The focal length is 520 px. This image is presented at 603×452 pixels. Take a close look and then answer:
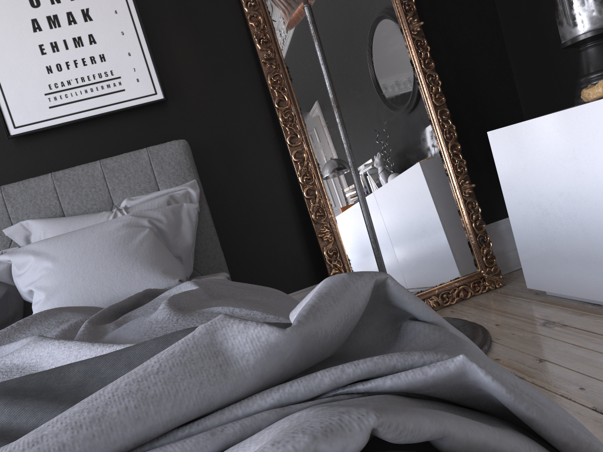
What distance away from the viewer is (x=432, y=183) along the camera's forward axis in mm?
2993

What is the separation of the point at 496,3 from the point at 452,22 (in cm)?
33

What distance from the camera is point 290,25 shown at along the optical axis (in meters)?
2.86

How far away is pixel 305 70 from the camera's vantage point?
2.86 metres

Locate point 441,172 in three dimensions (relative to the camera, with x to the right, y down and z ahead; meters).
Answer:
(0.81, -0.37, 3.01)

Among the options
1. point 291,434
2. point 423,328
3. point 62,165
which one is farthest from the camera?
point 62,165

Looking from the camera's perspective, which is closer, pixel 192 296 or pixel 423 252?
pixel 192 296

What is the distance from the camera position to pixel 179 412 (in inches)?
20.6

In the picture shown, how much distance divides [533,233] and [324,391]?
2.28 meters

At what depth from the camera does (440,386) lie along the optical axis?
561 mm

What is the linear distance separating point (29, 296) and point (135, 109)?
114 cm

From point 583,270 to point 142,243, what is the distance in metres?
1.90

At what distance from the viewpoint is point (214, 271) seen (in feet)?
8.84

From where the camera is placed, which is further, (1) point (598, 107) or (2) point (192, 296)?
(1) point (598, 107)

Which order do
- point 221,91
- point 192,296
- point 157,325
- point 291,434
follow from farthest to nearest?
1. point 221,91
2. point 192,296
3. point 157,325
4. point 291,434

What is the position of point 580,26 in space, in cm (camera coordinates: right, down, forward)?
(127, -96, 237)

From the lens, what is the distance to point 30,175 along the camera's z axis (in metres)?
2.62

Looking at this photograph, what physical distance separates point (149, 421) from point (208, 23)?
2681mm

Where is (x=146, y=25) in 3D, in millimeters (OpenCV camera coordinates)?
(-810, -1105, 2735)

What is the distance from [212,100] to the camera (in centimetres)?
283

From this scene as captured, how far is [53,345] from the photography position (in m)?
1.09

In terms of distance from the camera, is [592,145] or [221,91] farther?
[221,91]

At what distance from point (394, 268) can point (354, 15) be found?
1441 millimetres
